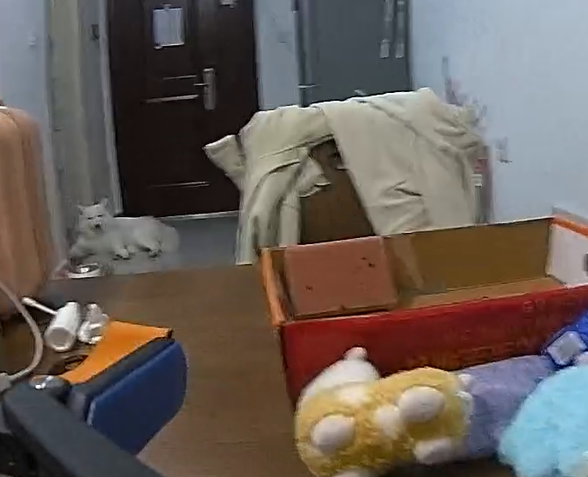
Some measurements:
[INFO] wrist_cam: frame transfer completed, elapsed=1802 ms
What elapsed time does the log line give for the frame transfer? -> 1802 ms
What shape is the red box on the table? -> The red box is rectangular.
Need depth of the box @ <468, 330> from the camera. Measure in metres. Digits only. -> 0.461
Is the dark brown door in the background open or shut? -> The dark brown door is shut.
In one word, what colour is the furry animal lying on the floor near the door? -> White
